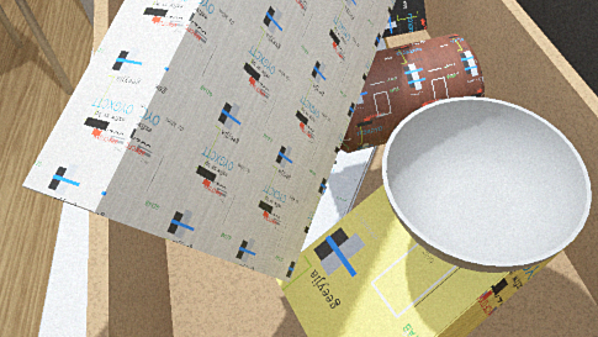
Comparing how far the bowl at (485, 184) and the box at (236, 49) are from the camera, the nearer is the box.
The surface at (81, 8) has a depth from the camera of 241 cm.
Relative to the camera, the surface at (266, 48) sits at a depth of 35 cm.
